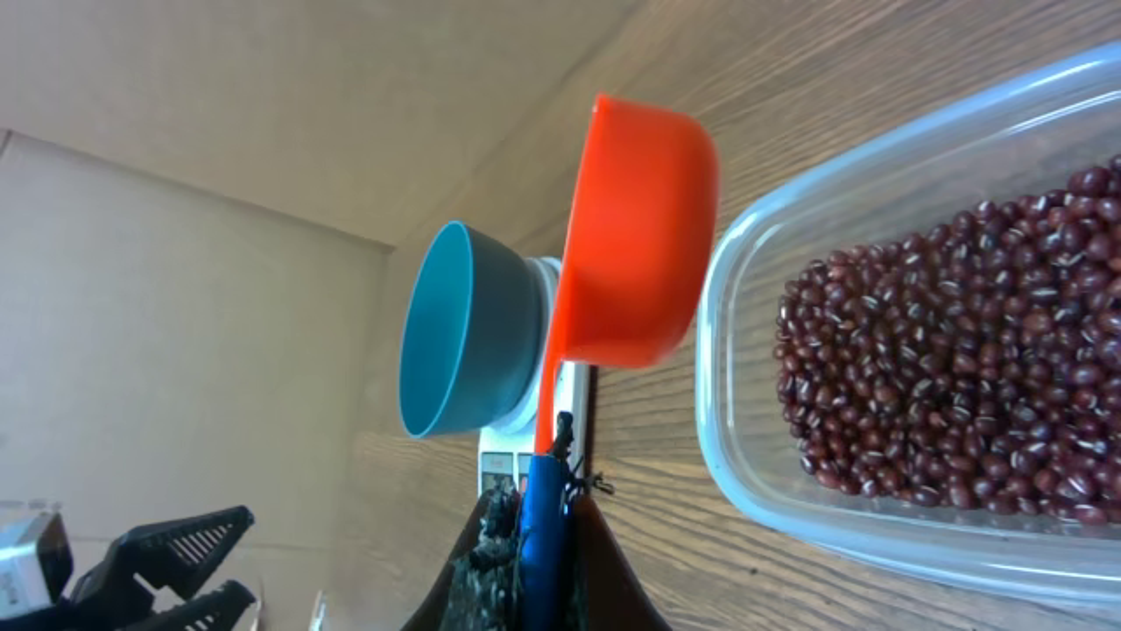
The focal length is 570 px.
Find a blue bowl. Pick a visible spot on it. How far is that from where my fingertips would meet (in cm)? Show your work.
Where the fingertips would meet: pixel (555, 522), depth ≈ 9.5 cm
Blue bowl: pixel (473, 323), depth ≈ 36.4 cm
Forward = object depth − fingertip depth = 36.4 − 9.5 = 26.9 cm
Right of the fingertips ≈ -5.2 cm
Down from the fingertips ≈ -2.8 cm
Straight-line distance = √(forward² + right² + down²) = √(26.9² + (-5.2)² + (-2.8)²) = 27.5 cm
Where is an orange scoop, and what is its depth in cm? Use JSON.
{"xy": [643, 200], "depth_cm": 11.3}
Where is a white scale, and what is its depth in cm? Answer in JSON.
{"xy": [508, 435], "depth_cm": 46.1}
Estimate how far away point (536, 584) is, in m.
0.065
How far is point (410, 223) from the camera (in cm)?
104.5
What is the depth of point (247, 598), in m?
0.337
